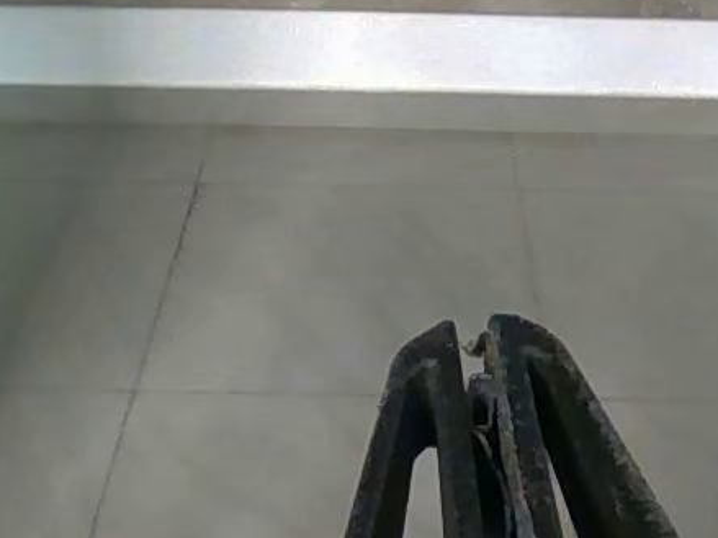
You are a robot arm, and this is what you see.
Does pixel 334,304 appear closer to the camera than pixel 136,515 in this picture? No.
Which is nearer to us in this shot, pixel 494,95 or pixel 102,481? Pixel 102,481, by the look of it.
For this image, determine the depth of pixel 76,465. (Unit: metres) It's about 1.32 metres away.
